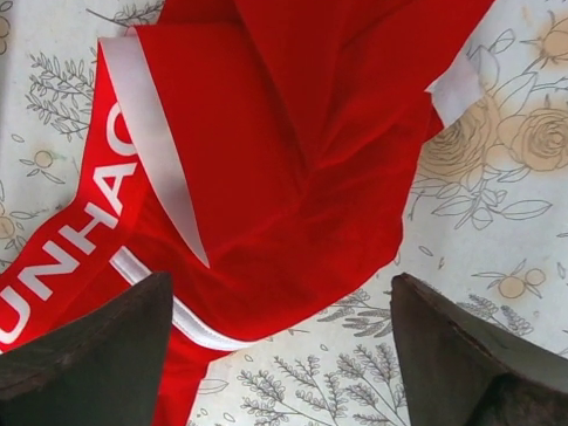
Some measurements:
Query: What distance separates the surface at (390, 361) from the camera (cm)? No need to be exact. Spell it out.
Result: twenty-four centimetres
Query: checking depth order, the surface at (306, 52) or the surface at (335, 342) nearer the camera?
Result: the surface at (306, 52)
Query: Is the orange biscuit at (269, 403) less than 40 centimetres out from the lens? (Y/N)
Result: orange biscuit not visible
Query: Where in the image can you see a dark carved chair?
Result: not found
